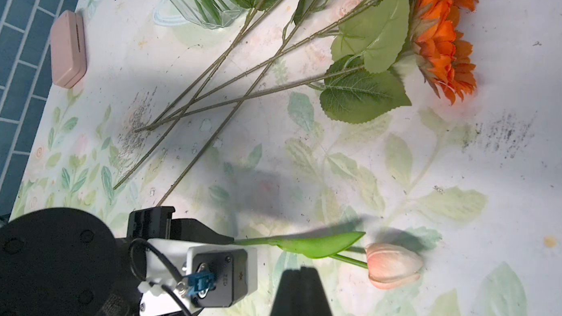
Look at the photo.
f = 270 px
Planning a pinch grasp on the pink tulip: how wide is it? 1.3 inches
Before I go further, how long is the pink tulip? 1.9 inches
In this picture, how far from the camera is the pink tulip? 9.1 inches
